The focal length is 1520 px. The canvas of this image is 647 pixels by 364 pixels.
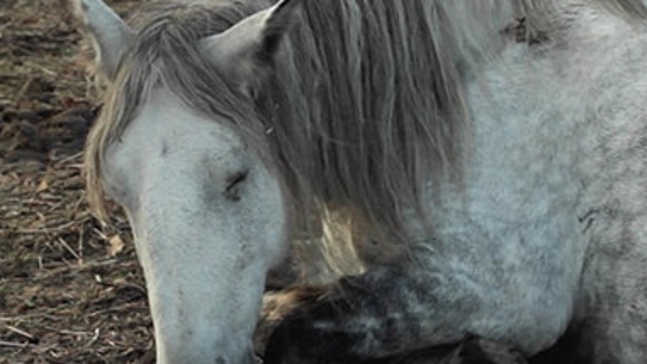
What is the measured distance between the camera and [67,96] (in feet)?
20.1

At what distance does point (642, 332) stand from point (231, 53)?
1.18 metres

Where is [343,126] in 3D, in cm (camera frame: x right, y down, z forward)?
(5, -13, 368)

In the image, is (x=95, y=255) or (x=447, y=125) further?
(x=95, y=255)

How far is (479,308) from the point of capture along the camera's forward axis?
365 cm

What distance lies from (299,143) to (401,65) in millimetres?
369

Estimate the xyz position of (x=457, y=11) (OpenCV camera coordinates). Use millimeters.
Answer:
(346, -440, 3898)

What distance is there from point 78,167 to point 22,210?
362 millimetres

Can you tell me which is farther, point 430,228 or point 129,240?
point 129,240

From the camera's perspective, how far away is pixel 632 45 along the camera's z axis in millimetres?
3879

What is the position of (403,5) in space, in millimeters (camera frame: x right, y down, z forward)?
(201, -441, 3806)

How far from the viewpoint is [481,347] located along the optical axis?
360cm

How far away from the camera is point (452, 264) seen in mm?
3659

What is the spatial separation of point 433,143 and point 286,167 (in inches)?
15.9

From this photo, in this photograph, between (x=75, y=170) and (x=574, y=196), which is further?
(x=75, y=170)

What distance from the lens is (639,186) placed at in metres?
3.63

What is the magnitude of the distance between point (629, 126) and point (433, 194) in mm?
510

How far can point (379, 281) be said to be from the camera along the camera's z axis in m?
3.67

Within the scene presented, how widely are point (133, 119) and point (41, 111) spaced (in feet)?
8.78

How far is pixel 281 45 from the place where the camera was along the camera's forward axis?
350 cm

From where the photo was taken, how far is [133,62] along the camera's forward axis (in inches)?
136
